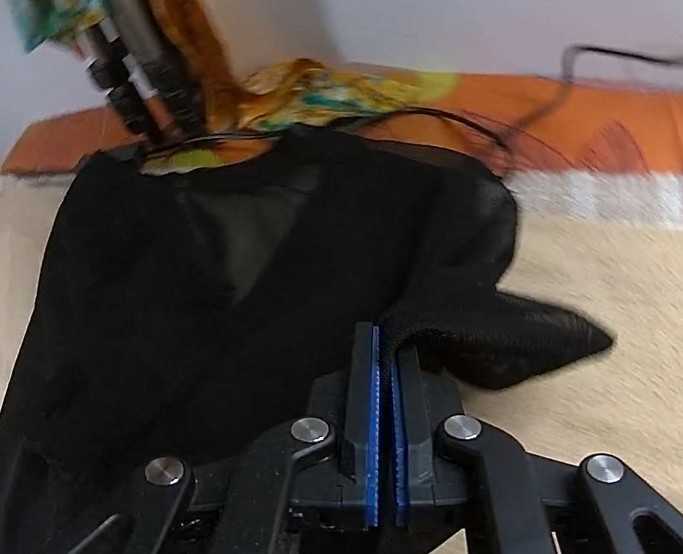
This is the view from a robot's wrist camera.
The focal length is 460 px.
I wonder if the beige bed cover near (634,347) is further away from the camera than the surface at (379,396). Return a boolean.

true

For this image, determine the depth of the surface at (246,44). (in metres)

0.255 metres

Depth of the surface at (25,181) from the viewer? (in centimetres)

32.3 centimetres

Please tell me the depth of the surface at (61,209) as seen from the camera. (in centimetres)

25.9 centimetres

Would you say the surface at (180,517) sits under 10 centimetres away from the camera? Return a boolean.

true

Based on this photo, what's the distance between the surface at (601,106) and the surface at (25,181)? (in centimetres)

43.3 centimetres

